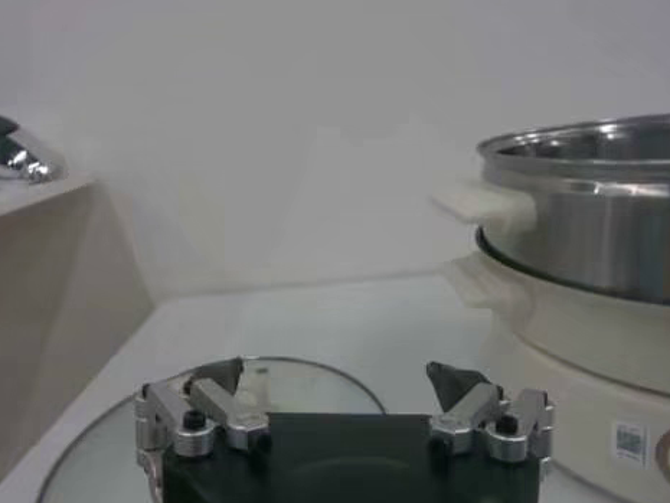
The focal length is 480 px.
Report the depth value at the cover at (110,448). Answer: 43.1 centimetres
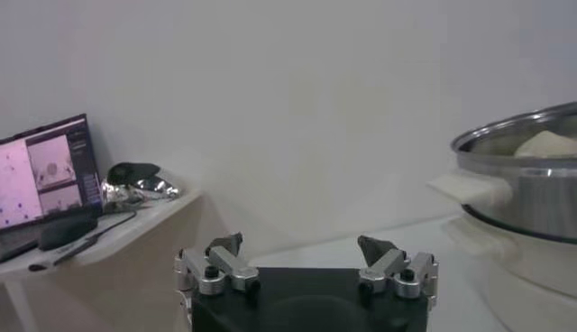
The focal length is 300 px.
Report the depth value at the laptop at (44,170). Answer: 77.7 centimetres
